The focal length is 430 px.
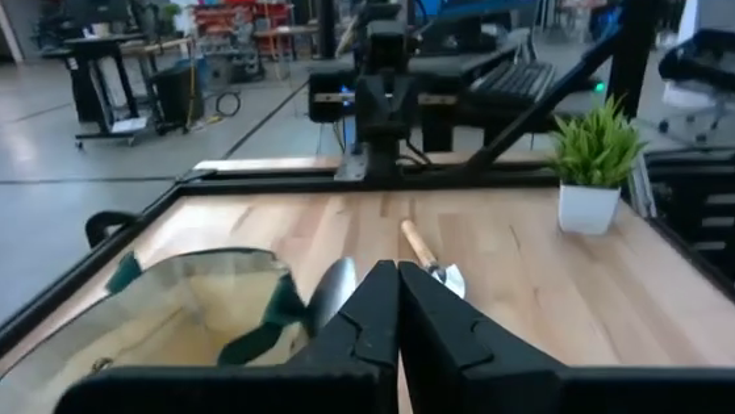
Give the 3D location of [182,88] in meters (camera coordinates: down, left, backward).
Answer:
(-1.172, 1.839, -4.152)

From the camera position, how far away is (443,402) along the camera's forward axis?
68mm

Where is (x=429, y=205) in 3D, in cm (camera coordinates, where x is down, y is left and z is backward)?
(-0.2, -9.4, -65.7)

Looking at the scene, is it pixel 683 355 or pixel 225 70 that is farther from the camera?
pixel 225 70

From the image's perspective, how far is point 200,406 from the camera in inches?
1.42

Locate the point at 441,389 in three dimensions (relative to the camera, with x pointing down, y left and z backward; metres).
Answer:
(0.029, -0.012, -0.068)

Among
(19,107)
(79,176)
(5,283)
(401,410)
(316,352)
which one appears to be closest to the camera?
(316,352)

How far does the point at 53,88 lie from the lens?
17.103 feet

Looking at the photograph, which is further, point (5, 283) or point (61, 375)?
point (5, 283)

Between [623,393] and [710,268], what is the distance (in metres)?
0.56

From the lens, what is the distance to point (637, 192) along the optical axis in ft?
2.01

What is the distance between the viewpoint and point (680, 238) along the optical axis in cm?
52.3

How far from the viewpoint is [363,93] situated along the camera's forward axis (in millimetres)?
491

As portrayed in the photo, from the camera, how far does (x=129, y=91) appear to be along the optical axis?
4.07 m

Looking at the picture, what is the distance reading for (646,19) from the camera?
1.895ft

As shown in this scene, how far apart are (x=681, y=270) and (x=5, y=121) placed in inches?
244.88

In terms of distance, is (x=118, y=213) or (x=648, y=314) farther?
(x=118, y=213)

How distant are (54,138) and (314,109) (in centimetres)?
471.8

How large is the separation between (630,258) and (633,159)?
0.12 metres

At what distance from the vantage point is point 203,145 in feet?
12.23

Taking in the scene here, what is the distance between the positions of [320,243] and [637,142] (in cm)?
41.4

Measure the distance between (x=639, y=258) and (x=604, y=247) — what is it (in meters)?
0.04

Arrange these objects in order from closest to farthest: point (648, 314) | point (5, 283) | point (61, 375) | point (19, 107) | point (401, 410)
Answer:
point (61, 375), point (401, 410), point (648, 314), point (5, 283), point (19, 107)
